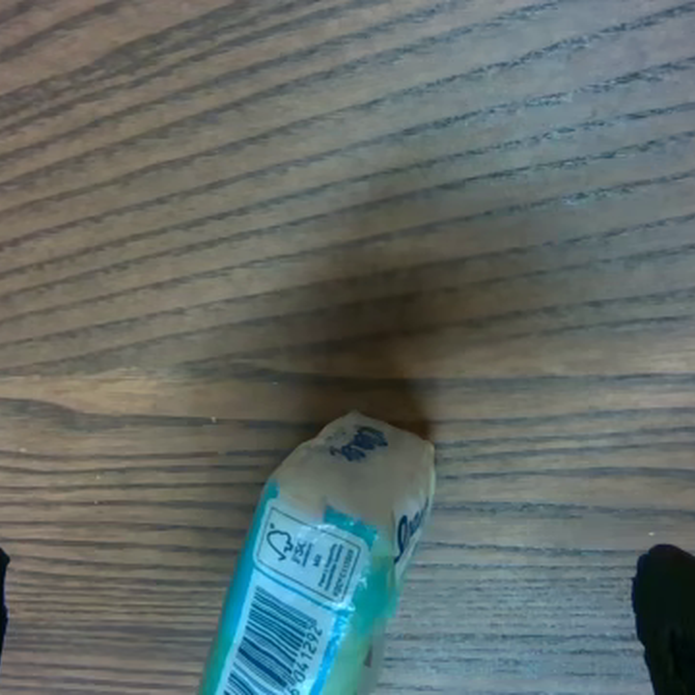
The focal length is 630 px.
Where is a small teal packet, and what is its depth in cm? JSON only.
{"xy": [344, 510], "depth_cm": 10.0}
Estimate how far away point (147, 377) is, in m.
0.163
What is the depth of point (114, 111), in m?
0.154
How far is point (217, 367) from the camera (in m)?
0.158
